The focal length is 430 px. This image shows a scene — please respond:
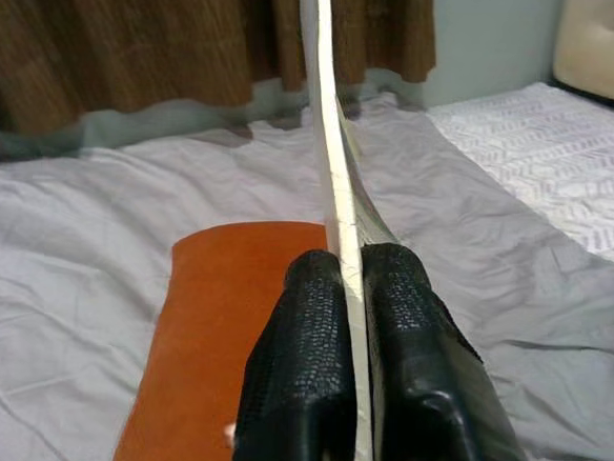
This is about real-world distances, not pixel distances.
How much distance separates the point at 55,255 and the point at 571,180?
2.734 feet

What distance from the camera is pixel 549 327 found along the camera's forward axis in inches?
15.32

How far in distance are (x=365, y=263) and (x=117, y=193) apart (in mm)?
762

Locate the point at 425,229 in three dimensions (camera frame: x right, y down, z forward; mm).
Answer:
(171, -1, 609)

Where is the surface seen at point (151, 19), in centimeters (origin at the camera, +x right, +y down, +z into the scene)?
(-29.9, -40.7, 81.5)

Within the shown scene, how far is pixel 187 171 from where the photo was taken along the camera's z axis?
814 mm

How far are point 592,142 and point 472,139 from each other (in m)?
0.226

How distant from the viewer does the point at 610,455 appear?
302 millimetres

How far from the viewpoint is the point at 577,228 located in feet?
1.977

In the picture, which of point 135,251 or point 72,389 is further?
point 135,251

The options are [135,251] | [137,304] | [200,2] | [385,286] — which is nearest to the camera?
[385,286]

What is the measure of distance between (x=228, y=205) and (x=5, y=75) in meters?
0.483

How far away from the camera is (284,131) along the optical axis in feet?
3.083

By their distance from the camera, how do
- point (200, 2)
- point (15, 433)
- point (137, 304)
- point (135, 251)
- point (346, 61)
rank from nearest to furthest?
point (15, 433)
point (137, 304)
point (135, 251)
point (200, 2)
point (346, 61)

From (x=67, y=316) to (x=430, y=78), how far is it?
0.939 meters

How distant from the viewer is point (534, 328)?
391 millimetres

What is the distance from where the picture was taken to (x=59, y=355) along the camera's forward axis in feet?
1.512

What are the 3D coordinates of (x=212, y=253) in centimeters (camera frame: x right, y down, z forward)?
(-9.8, 2.3, 44.3)

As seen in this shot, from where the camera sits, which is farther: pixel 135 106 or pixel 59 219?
pixel 135 106

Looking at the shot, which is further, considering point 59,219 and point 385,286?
point 59,219

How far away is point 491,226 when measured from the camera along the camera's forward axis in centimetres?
60.2

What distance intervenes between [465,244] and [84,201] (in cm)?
62.0

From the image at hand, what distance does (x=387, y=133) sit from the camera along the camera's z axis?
2.941 feet
